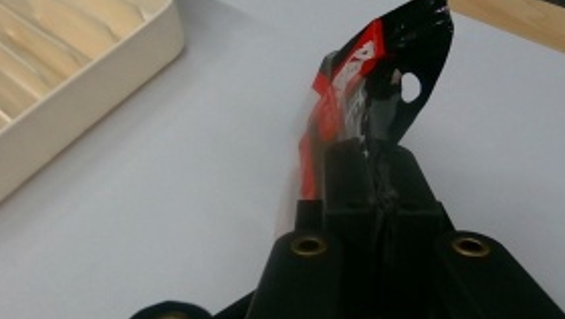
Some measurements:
[INFO] estimated depth of the snack packet at x=374, y=85: 0.124 meters.
[INFO] the ribbed tray at x=23, y=47 observed depth: 0.369 meters.
[INFO] the point at x=430, y=215 depth estimate: 0.077 meters.
[INFO] the point at x=172, y=130 depth: 0.319 meters.
[INFO] distance from camera to the point at x=55, y=99: 0.282 meters.
[INFO] real distance the snack packet at x=374, y=85 to the ribbed tray at x=23, y=47: 0.345 meters.
